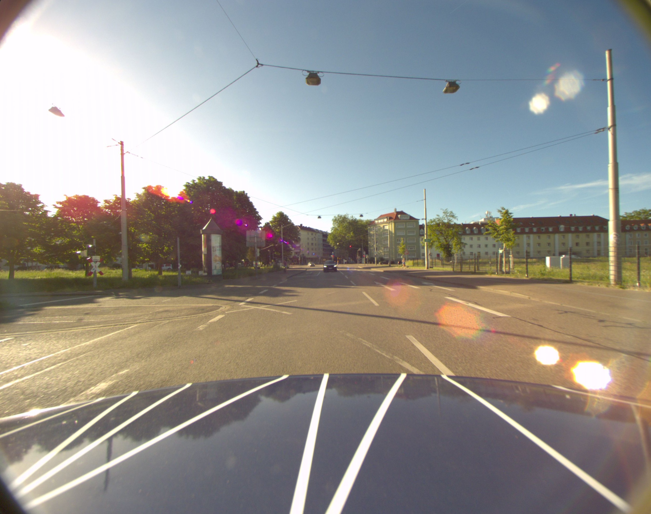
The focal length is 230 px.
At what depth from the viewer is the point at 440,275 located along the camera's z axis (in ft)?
65.7

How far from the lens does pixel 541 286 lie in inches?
446

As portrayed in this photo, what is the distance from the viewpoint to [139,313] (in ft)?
26.7

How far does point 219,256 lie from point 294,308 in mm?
13916

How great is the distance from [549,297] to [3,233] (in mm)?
35146

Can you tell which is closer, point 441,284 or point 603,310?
point 603,310

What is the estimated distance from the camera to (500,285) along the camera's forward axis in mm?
12279

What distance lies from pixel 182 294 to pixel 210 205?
16.9 m

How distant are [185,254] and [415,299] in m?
27.9

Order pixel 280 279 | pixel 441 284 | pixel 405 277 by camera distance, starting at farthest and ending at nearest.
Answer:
pixel 280 279 → pixel 405 277 → pixel 441 284

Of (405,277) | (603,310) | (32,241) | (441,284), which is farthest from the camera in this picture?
(32,241)

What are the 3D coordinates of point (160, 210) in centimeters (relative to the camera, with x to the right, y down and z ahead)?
(-2199, -645, 3027)

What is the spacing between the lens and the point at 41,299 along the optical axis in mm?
13214

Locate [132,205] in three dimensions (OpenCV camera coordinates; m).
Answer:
(-18.08, -5.01, 21.33)

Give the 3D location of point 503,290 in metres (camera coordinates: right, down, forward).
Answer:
(8.28, 1.46, 10.71)

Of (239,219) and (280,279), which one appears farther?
(239,219)

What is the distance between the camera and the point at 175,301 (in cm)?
1050

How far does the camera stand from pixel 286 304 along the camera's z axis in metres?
8.76

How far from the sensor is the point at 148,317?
23.9 feet

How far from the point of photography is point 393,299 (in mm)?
9398

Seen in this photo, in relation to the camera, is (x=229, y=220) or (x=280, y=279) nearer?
(x=280, y=279)

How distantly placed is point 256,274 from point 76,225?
731 inches

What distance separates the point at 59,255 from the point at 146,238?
997cm
